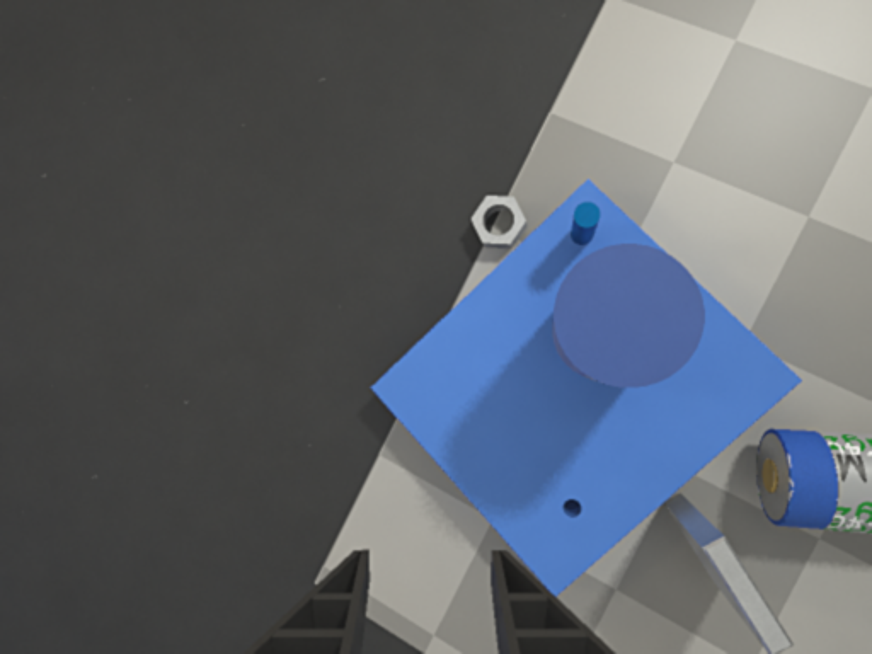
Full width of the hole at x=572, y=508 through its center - 7 mm
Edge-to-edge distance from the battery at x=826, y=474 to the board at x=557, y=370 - 6 mm
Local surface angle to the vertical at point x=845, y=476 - 75 deg
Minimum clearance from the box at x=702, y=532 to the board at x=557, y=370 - 4 mm
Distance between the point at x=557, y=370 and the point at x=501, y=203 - 71 mm
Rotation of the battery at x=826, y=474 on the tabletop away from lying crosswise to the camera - 2 deg
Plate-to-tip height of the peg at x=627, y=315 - 67 mm
